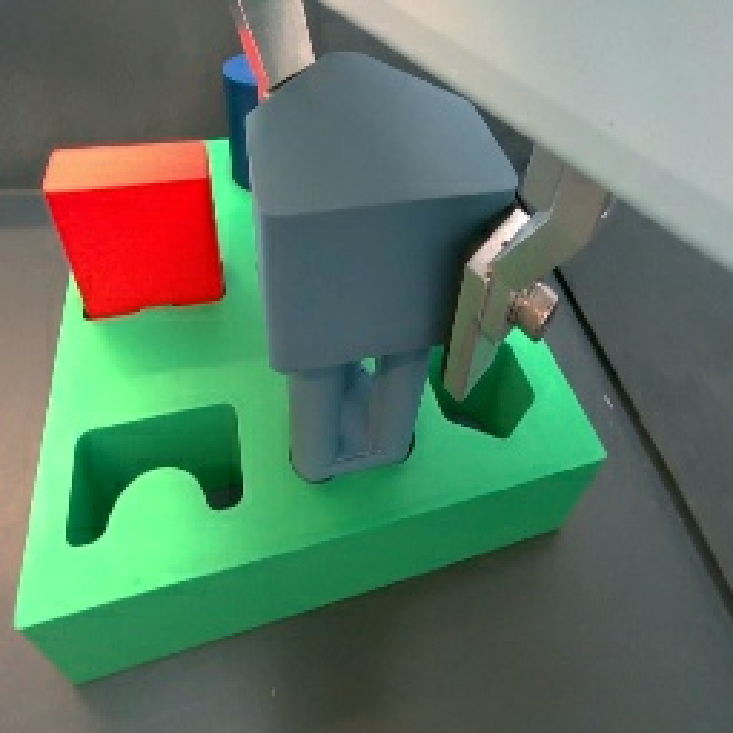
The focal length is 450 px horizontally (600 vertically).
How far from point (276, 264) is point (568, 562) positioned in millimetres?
193

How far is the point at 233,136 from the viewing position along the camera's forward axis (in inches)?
10.30

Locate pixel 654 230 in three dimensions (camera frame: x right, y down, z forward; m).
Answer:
(0.203, -0.070, 0.304)

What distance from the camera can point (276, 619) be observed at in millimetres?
194

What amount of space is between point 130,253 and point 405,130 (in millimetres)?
135

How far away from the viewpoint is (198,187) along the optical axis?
0.621 ft

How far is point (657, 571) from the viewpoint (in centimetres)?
22.7

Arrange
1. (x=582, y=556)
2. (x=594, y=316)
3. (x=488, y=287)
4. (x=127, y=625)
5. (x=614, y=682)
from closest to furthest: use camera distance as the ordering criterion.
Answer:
(x=488, y=287) < (x=127, y=625) < (x=614, y=682) < (x=582, y=556) < (x=594, y=316)

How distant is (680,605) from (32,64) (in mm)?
463

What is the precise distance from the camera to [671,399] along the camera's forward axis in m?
0.265

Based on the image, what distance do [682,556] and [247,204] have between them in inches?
11.11

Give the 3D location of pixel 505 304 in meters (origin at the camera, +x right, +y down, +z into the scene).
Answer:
(0.036, -0.011, 0.108)

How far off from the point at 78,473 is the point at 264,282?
0.111 m

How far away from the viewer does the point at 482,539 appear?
21.1 centimetres

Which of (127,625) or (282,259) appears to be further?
(127,625)

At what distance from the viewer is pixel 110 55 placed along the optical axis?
12.26 inches

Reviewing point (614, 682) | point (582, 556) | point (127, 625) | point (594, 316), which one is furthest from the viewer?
point (594, 316)

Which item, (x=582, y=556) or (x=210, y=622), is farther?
(x=582, y=556)

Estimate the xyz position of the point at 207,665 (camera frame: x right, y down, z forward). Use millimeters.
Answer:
(-62, 93, 184)

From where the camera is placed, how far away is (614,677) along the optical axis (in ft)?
0.649

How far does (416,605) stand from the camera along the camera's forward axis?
20.6cm

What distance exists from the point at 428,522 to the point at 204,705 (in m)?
0.105

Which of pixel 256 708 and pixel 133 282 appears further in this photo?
pixel 133 282
